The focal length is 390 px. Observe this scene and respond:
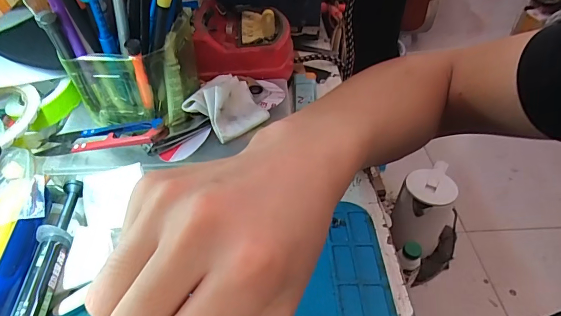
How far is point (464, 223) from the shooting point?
4.167 ft

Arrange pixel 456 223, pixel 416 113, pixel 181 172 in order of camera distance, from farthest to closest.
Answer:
pixel 456 223
pixel 416 113
pixel 181 172

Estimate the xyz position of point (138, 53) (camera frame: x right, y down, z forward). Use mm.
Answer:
(-96, -70, 250)

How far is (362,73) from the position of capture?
347 mm

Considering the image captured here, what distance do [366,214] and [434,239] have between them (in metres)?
0.985

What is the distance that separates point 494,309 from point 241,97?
1.070 m

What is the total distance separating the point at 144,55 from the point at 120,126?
6.6 cm

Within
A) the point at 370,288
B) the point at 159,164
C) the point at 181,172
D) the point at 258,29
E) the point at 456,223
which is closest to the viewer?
the point at 181,172

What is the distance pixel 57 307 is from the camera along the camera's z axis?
0.226 m

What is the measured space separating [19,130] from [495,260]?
127.2cm

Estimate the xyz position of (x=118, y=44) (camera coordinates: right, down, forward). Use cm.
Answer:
(-11.0, -7.7, 25.0)

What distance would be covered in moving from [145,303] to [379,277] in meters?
0.161

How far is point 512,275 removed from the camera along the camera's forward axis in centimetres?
117.1

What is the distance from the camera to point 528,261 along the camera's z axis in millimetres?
1204

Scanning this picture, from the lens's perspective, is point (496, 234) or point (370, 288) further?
point (496, 234)

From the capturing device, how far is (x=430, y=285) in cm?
113.5

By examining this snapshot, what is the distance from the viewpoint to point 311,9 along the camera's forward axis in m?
0.431

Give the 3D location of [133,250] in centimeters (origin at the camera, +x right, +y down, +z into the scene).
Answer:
(-5.9, 3.7, 15.0)

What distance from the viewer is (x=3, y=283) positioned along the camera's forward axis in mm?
211

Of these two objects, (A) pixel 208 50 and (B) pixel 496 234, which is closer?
(A) pixel 208 50

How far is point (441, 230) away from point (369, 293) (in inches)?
39.96

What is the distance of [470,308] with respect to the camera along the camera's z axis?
109.4 cm

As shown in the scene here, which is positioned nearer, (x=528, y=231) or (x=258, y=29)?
(x=258, y=29)
